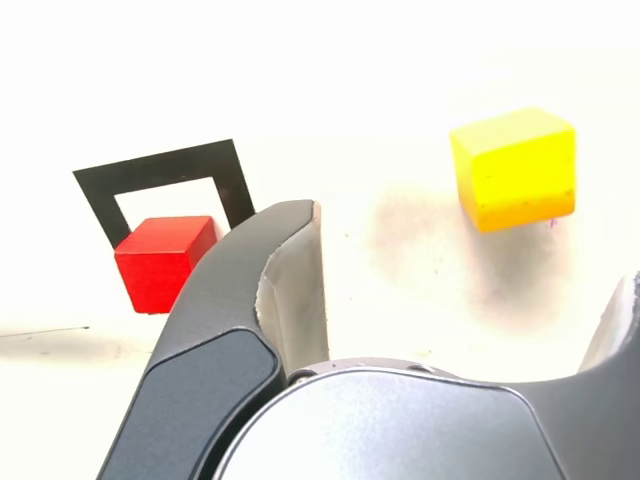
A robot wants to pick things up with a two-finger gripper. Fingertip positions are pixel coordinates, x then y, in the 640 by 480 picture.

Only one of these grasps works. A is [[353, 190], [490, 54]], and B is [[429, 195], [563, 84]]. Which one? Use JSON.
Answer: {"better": "B", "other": "slips"}

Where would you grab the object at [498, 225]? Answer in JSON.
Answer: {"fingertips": [[431, 217], [579, 88]]}

